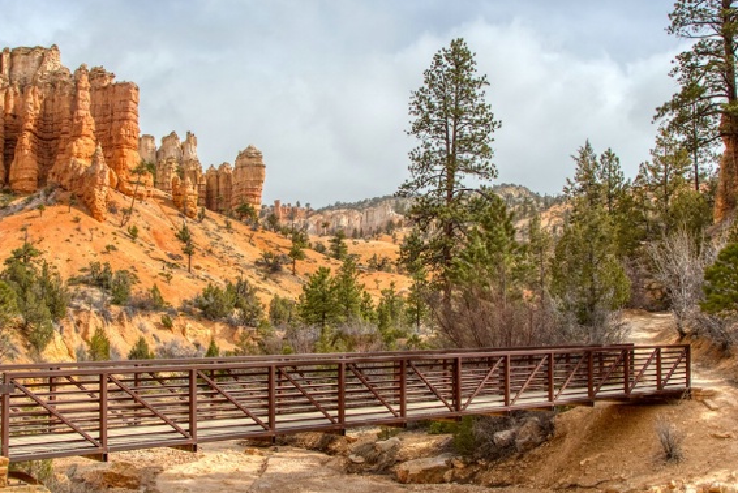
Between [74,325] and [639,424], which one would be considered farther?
[74,325]

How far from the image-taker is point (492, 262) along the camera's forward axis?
89.5ft

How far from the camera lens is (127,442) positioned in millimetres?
10707

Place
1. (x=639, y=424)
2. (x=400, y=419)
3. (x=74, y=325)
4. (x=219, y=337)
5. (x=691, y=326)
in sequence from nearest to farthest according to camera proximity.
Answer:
(x=400, y=419) → (x=639, y=424) → (x=691, y=326) → (x=74, y=325) → (x=219, y=337)

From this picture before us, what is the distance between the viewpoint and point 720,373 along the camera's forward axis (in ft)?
63.2

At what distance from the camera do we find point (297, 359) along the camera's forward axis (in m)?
12.4

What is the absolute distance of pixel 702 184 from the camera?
65515 millimetres

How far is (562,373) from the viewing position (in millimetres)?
18159

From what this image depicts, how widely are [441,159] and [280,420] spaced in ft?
58.6

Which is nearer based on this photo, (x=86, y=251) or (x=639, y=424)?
(x=639, y=424)

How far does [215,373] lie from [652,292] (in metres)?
25.2

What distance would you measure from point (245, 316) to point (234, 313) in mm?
1875

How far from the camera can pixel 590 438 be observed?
56.9 ft

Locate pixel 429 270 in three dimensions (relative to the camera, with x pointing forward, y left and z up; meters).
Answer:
(29.77, -2.56, -1.06)

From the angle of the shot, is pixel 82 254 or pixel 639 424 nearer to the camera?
pixel 639 424

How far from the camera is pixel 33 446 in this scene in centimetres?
1034

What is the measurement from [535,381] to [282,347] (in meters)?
20.4

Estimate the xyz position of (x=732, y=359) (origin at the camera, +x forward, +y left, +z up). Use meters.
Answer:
(20.13, -10.32, -3.24)

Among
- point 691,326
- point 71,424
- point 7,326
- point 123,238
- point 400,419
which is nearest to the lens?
point 71,424

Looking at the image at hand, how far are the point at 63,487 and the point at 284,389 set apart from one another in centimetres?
482

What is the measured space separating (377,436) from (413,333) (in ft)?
43.0

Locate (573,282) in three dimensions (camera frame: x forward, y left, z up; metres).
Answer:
(28.02, -8.14, -1.46)

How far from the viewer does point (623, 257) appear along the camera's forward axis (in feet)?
114
